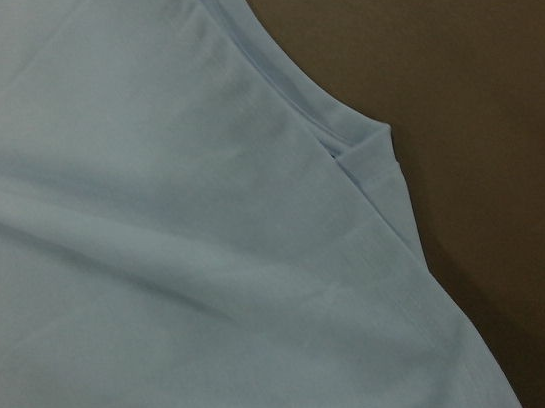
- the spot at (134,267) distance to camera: 254 mm.
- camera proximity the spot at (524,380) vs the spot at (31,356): The spot at (524,380).
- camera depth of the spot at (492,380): 196 mm.
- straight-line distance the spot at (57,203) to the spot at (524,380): 257 mm.
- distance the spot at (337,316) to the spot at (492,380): 71 mm.
